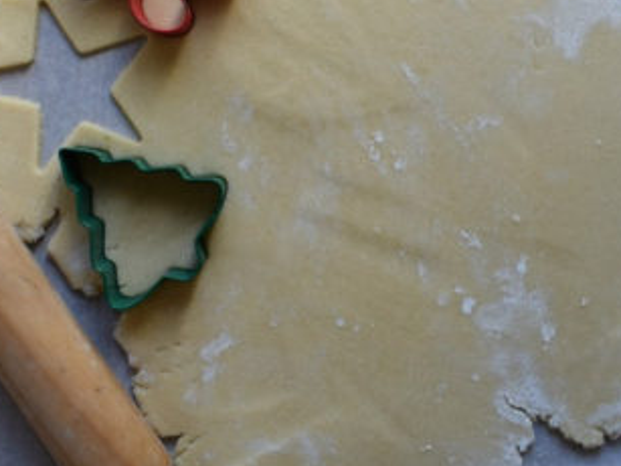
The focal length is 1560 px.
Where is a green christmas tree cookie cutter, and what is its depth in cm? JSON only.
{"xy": [100, 227], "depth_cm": 65.9}
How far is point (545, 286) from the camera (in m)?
0.66
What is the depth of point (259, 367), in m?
0.66
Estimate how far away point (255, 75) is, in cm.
67.2
